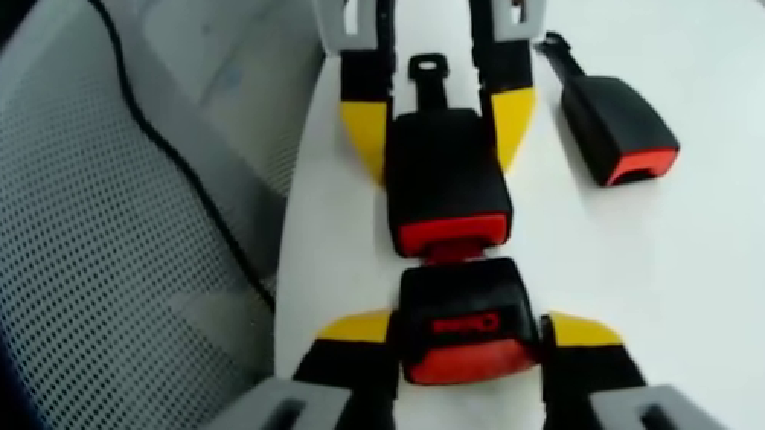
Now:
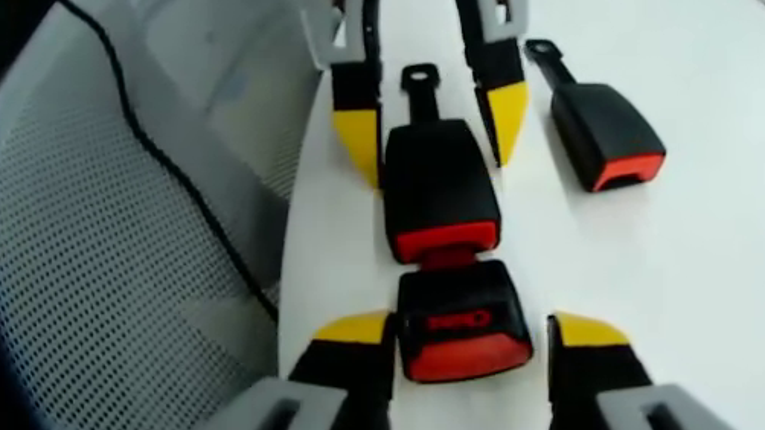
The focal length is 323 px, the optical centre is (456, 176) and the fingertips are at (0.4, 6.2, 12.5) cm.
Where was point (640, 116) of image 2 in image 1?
[653, 111]
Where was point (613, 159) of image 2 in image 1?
[627, 153]
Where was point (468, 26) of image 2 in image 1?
[478, 22]
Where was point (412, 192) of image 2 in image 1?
[418, 184]
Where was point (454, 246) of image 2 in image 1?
[461, 239]
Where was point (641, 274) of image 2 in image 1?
[652, 272]
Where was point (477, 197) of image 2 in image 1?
[487, 189]
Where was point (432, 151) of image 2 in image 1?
[439, 140]
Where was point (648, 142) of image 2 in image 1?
[662, 137]
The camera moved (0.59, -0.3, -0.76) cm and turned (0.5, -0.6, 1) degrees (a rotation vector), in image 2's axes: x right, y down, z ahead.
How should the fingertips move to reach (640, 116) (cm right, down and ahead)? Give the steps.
In image 1: (653, 111)
Lens distortion: too large to triangulate
Depth by eye ~ 16.8 cm
Right of the camera ~ 11.0 cm
Down from the camera ~ -3.6 cm
From the fingertips = (right, down, depth) - fingertips = (11.0, -3.6, 16.8) - (0.4, 6.2, 12.5) = (10.6, -9.8, 4.3) cm
Would closing now pinch that exact spot? no
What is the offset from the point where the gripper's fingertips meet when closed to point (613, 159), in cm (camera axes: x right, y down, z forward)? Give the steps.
In image 1: (627, 153)
Lens distortion: too large to triangulate
Depth by eye ~ 15.0 cm
Right of the camera ~ 7.9 cm
Down from the camera ~ -0.9 cm
From the fingertips = (right, down, depth) - fingertips = (7.9, -0.9, 15.0) - (0.4, 6.2, 12.5) = (7.5, -7.1, 2.5) cm
Would closing now pinch that exact spot? no
